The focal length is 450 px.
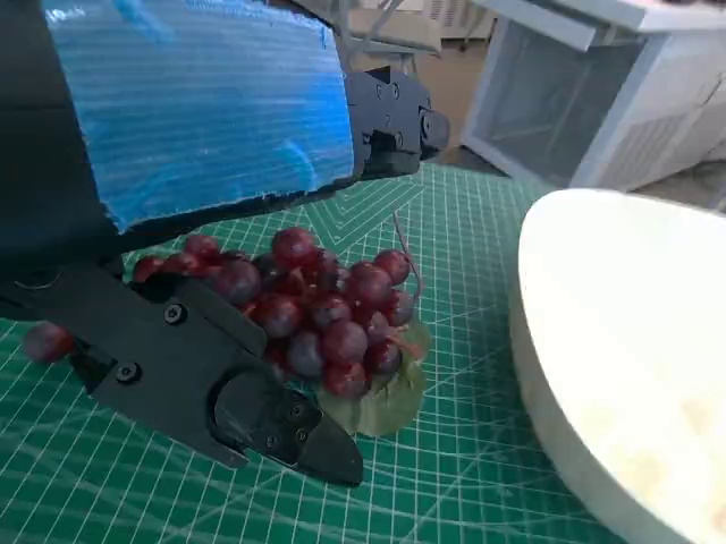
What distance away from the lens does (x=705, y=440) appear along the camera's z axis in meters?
0.232

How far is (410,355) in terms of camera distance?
0.721ft

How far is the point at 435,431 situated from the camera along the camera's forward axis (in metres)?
0.215

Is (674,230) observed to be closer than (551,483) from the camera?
No

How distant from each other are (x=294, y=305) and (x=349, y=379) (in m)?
0.040

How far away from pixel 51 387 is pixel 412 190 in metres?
0.281

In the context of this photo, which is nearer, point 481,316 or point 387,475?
point 387,475

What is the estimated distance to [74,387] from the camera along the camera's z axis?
0.202m

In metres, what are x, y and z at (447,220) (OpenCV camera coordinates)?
(0.068, -0.043, 0.351)

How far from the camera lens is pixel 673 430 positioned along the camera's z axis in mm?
234

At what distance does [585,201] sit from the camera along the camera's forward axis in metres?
0.290

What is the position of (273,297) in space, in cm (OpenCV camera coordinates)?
(-3.9, 1.0, 19.7)

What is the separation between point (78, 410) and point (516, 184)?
378 mm

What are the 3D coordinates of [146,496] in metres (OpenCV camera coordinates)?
(-0.085, 0.088, 0.174)

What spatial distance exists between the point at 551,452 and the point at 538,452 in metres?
0.023

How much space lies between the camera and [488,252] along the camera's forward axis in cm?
32.9

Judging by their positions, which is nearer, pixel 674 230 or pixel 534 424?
pixel 534 424

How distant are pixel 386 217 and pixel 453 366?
0.451 feet

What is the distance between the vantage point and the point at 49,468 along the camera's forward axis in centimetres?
17.6

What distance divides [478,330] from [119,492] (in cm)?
19.8

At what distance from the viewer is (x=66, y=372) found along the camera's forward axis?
20.7cm
